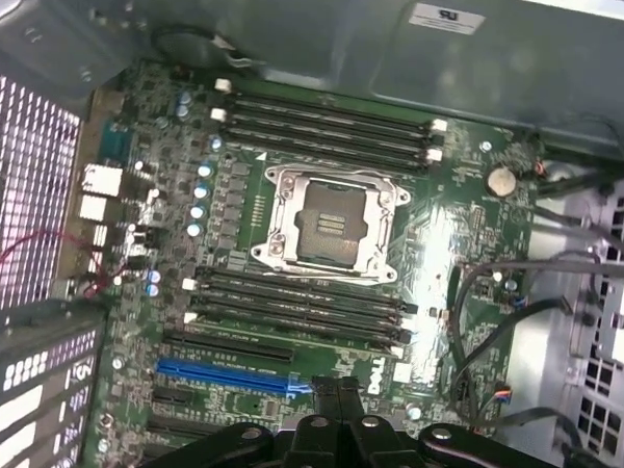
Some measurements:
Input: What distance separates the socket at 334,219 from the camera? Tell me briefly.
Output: The socket at 334,219 sits 28.7 centimetres from the camera.
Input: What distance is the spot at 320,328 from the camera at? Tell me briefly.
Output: The spot at 320,328 sits 28.7 centimetres from the camera.
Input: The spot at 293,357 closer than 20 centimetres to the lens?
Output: no
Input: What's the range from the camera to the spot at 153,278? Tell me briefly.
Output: The z-distance from the camera to the spot at 153,278 is 27.8 centimetres.
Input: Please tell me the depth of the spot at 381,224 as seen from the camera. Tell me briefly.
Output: Relative to the camera, the spot at 381,224 sits at a depth of 28.7 centimetres.
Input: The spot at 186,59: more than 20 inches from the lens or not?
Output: no
